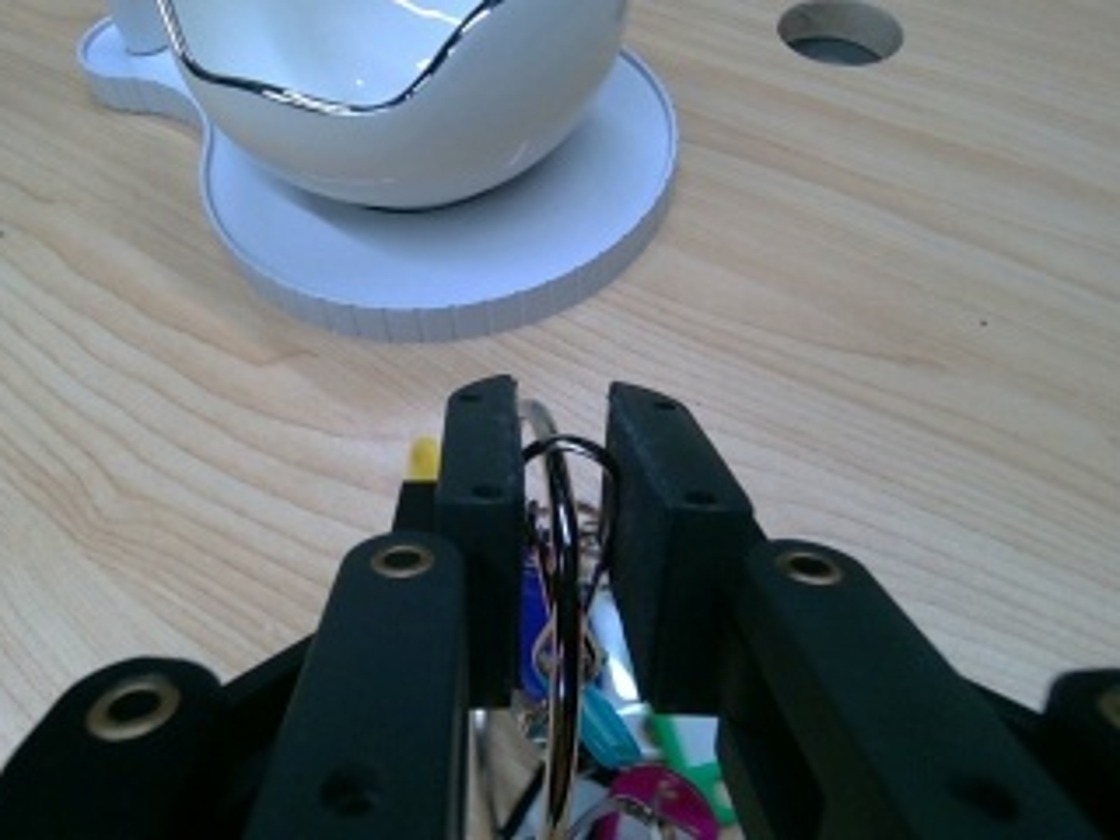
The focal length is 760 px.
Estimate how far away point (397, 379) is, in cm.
23.0
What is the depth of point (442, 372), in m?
0.230
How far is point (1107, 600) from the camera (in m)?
0.180
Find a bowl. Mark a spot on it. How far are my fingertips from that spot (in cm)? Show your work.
Where the fingertips would meet: at (559, 464), depth: about 11.2 cm
Bowl: at (400, 99), depth: about 18.5 cm
Forward = object depth - fingertip depth = 18.5 - 11.2 = 7.3 cm
Right of the fingertips: about -3.3 cm
Down from the fingertips: about -8.4 cm
Total distance = sqrt(forward^2 + right^2 + down^2) = sqrt(7.3^2 + (-3.3)^2 + (-8.4)^2) = 11.6 cm
